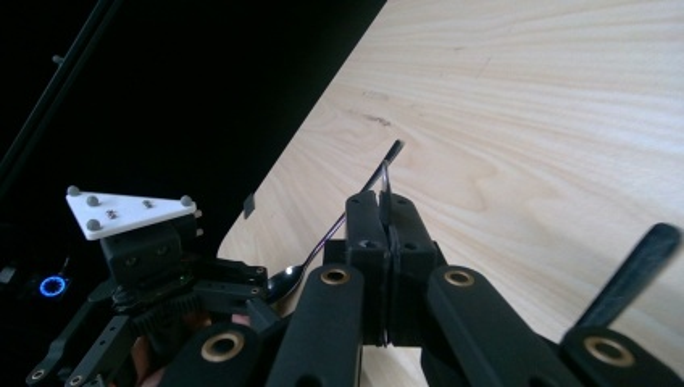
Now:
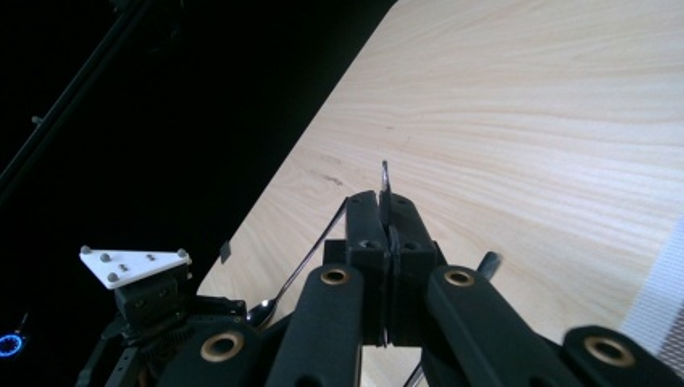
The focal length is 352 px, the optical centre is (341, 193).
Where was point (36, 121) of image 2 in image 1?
[57, 61]
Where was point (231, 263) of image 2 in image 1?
[254, 219]
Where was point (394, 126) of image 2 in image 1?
[466, 46]
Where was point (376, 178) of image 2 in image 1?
[438, 115]
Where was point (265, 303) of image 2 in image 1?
[290, 271]
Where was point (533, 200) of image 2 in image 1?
out of view
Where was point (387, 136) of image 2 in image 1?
[456, 59]
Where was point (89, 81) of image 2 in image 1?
[108, 16]
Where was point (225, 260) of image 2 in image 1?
[248, 215]
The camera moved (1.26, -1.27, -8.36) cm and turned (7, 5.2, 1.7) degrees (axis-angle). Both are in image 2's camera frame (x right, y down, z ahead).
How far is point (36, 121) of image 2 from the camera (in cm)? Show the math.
Same point in image 1: (57, 61)
Lens distortion: small
Corrected for the turn = (57, 61) rotated by (-7, -5.2, -1.7) degrees = (9, 109)
Disparity in x = 9 - 36 = -27 px
Pixels from centre = 9 - 341 = -332 px
Depth = (focal length * move right - pixels from centre * move ahead) / disparity = (352 * 1.26 - (-332) * (-8.36)) / (-27) = (443.52 - 2775.52) / (-27) = -2332 / (-27) = 86.4 cm
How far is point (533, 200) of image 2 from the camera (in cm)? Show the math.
Same point in image 1: out of view, so can't triangulate
Depth by eye: about 21.9 cm
